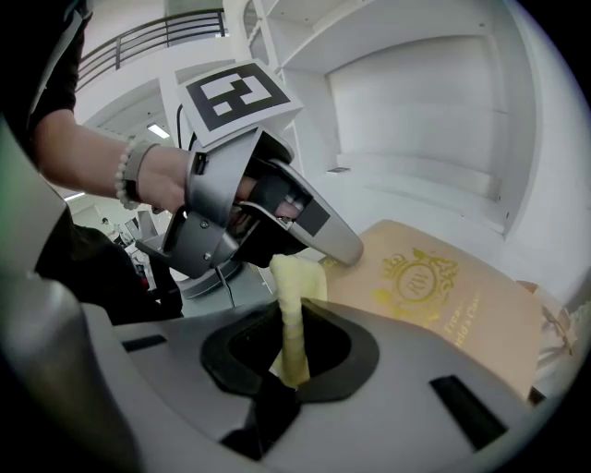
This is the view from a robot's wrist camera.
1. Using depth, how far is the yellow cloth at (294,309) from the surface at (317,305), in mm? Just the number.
13
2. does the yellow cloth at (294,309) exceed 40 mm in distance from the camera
Yes
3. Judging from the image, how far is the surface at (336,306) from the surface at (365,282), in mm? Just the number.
52
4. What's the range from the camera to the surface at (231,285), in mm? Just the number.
1135
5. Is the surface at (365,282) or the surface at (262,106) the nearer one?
surface at (262,106)
